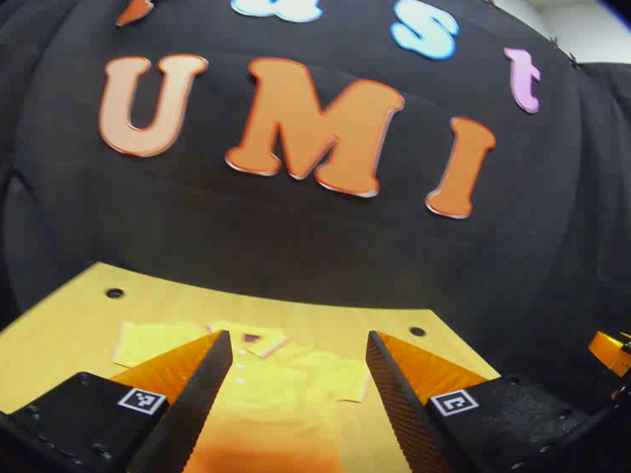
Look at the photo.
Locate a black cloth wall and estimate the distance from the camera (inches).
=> 300,231, 26.3 inches
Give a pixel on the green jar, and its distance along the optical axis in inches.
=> I can't find the green jar in this picture.
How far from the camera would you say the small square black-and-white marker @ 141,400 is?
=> 2.4 inches
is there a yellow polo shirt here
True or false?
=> true
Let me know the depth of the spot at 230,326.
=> 23.7 inches
